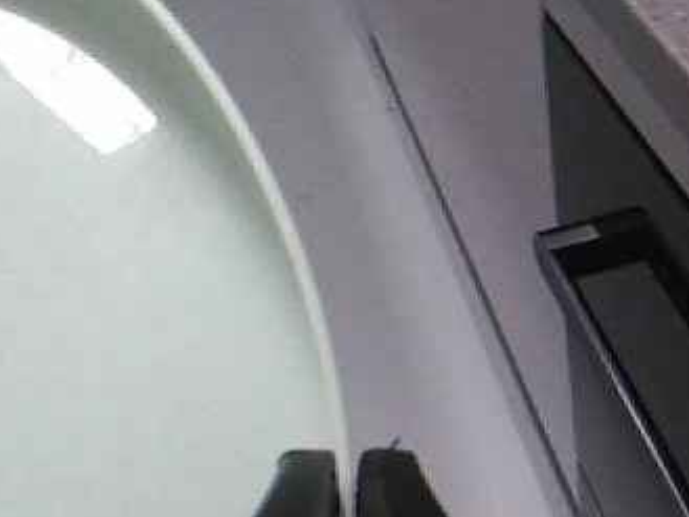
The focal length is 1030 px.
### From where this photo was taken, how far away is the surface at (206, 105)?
13.8 centimetres

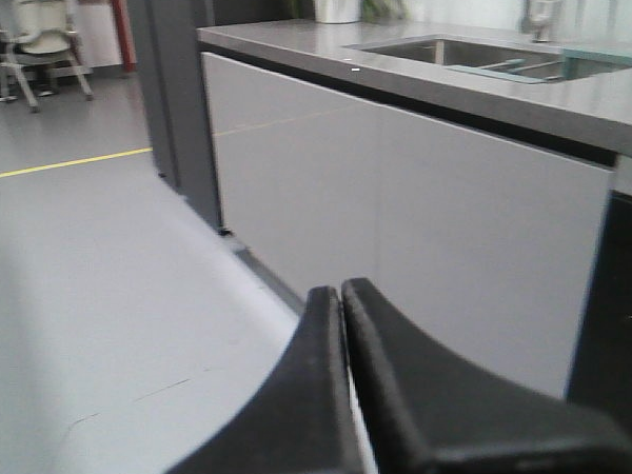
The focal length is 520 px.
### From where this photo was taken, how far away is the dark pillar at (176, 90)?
211.3 centimetres

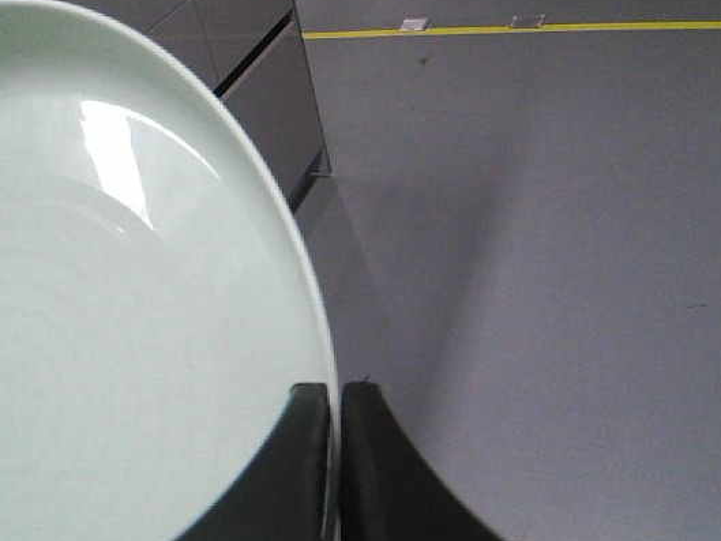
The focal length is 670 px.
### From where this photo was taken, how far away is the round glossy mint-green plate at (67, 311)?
15.6 centimetres

